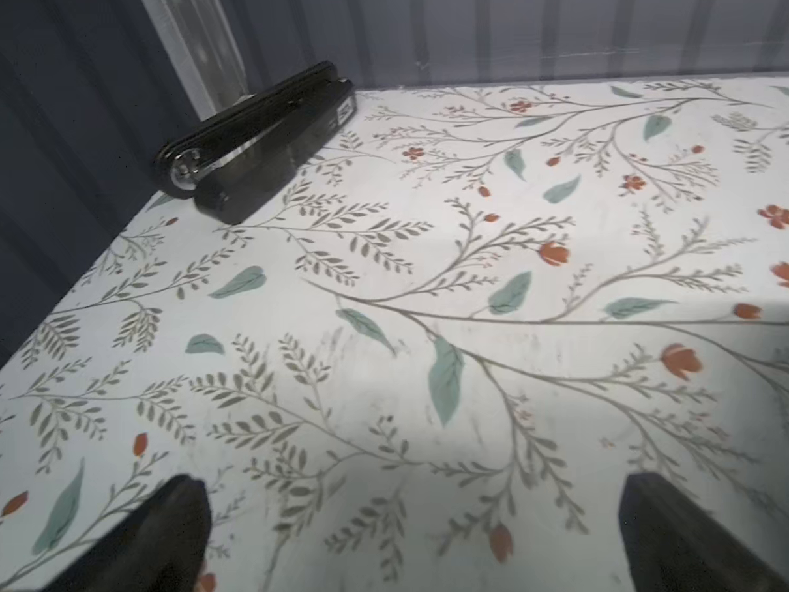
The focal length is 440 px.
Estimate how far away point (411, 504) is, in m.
0.161
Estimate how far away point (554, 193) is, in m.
0.266
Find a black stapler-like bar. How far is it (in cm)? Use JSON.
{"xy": [233, 162], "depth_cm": 28.6}
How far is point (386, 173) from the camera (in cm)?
30.3
